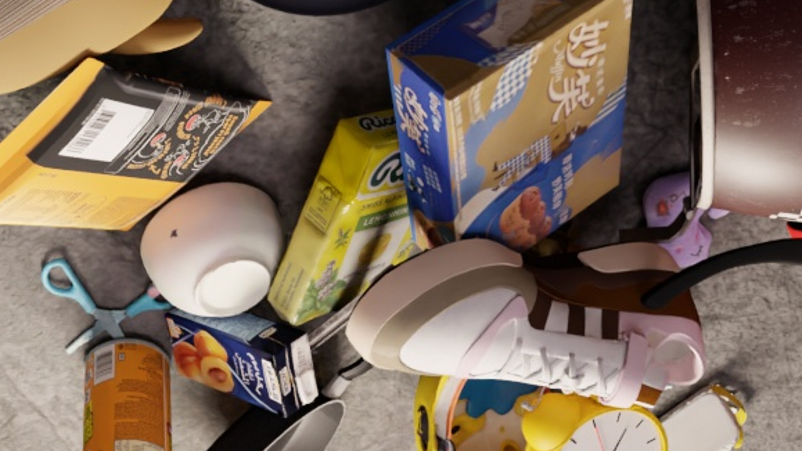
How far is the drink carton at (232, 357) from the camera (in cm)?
102.0
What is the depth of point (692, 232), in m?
1.037
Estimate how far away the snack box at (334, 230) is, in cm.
96.0
